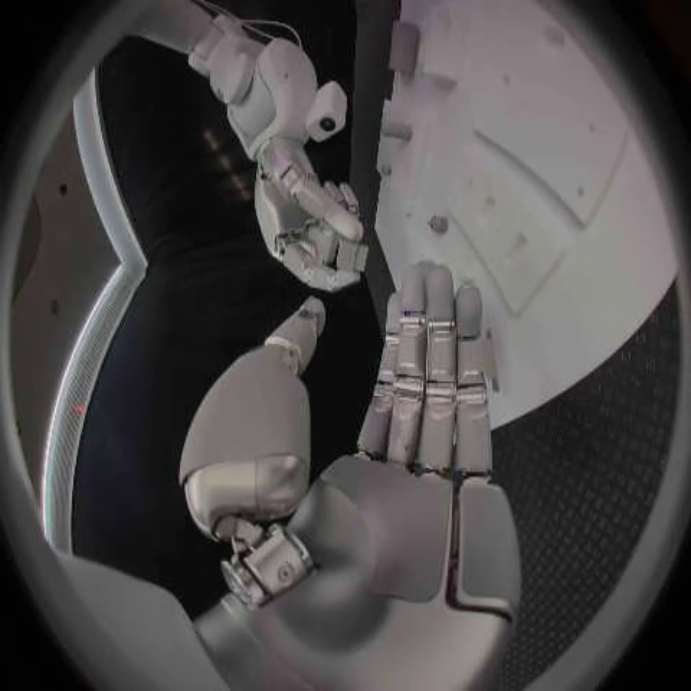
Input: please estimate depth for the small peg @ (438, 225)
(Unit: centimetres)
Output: About 17.6cm.
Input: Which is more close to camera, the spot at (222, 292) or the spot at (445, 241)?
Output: The closer one is the spot at (445, 241).
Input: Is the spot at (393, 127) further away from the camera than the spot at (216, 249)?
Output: No
